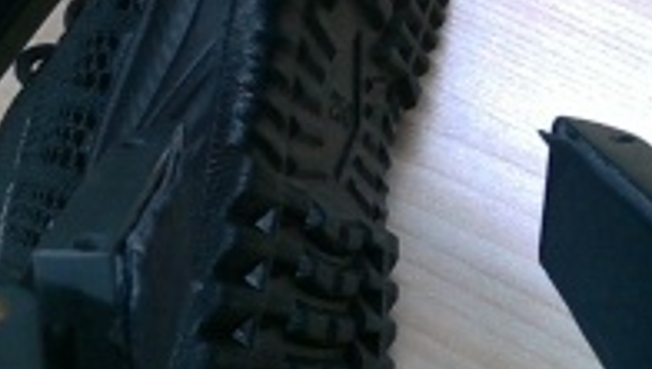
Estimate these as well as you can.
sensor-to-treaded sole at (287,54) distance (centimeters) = 13.6
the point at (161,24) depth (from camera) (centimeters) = 13.8
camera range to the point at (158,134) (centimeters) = 10.0
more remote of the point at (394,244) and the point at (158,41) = point at (394,244)
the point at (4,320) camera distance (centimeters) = 6.6
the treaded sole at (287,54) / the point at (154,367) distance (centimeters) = 7.2
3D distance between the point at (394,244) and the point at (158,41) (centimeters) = 8.0
